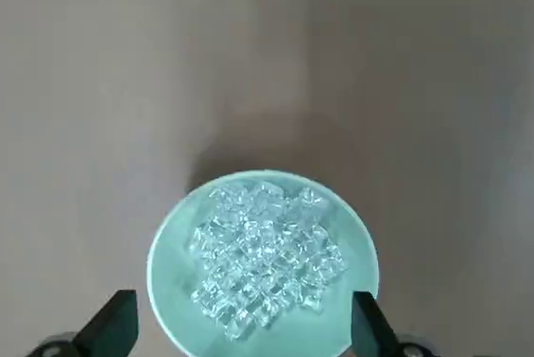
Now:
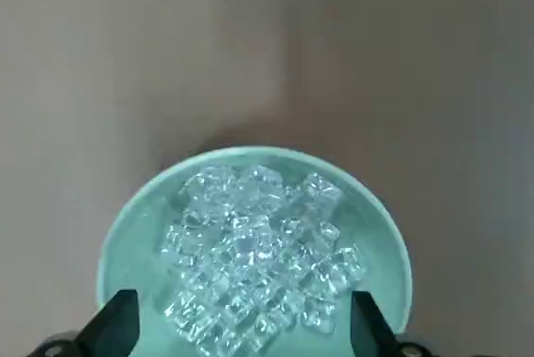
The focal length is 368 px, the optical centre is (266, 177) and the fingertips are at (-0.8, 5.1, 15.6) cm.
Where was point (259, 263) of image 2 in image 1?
[265, 257]
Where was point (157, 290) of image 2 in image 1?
[186, 278]
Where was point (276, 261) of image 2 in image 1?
[278, 256]
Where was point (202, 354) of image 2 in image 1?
[221, 327]
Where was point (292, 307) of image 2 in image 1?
[291, 292]
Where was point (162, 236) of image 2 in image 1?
[190, 235]
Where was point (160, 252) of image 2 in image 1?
[188, 248]
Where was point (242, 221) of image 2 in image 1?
[252, 224]
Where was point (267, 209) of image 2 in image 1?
[271, 215]
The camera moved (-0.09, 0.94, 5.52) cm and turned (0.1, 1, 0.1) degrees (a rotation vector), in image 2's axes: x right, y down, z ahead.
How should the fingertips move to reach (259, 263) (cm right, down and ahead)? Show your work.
Same point in image 1: (265, 257)
Lens distortion: small
Without the rotation = (265, 257) rotated by (-0.1, -1, -0.1) degrees = (259, 258)
Shift in y = 258 − 263 = -5 px, too small to triangulate
Depth by eye ≈ 19.3 cm
Right of the camera = (x − centre x) × depth / focal length = (259 − 266) × 19.3 / 368 = -0.4 cm
Down from the camera = (y − centre y) × depth / focal length = (263 − 177) × 19.3 / 368 = 4.5 cm
Offset = (right, down, depth) − fingertips = (-0.4, 4.5, 19.3) − (-0.8, 5.1, 15.6) = (0.4, -0.6, 3.7) cm
Would the fingertips close on that exact spot? no
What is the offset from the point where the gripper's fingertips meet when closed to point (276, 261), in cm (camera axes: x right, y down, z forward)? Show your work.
Same point in image 1: (278, 256)
Lens distortion: small
Without the rotation = (278, 256) rotated by (-0.1, -1, -0.1) degrees = (272, 257)
Shift in x = 272 − 276 = -4 px, too small to triangulate
Depth by eye ≈ 19.3 cm
Right of the camera = (x − centre x) × depth / focal length = (276 − 266) × 19.3 / 368 = 0.5 cm
Down from the camera = (y − centre y) × depth / focal length = (261 − 177) × 19.3 / 368 = 4.4 cm
Offset = (right, down, depth) − fingertips = (0.5, 4.4, 19.3) − (-0.8, 5.1, 15.6) = (1.3, -0.7, 3.7) cm
Would the fingertips close on that exact spot? no
